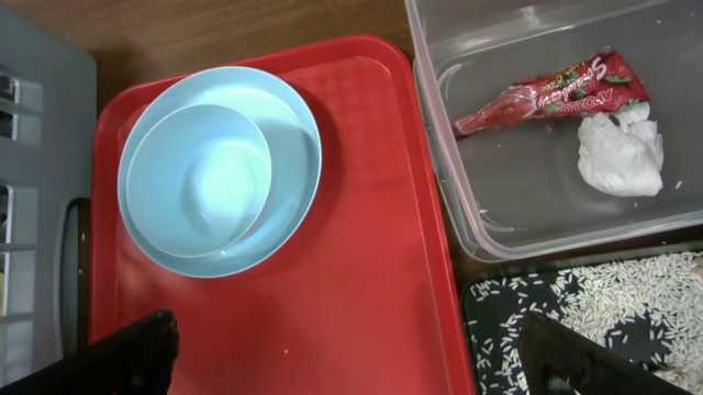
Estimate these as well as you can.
> How far left/right must the TCP travel to sit in line with the white tissue wad in centimeters? Round it.
18 centimeters to the right
> How deep is the white tissue wad relative to the fingertips, in the gripper's pointing direction in centimeters? Round it.
15 centimeters
> right shift needed to reach the blue plate @ [240, 88]? Write 1 for yes and 0 for no.
0
> How far must the fingertips go to be at the red tray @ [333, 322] in centimeters? Round it.
19 centimeters
> Homework: in the wrist camera image, how far above or below the gripper axis is the blue plate @ [240, 88] in centimeters? Round it.
3 centimeters up
> Robot self-check: advance 50 centimeters in gripper direction; still short of the blue plate @ [240, 88]? Write 1 for yes and 0 for no.
0
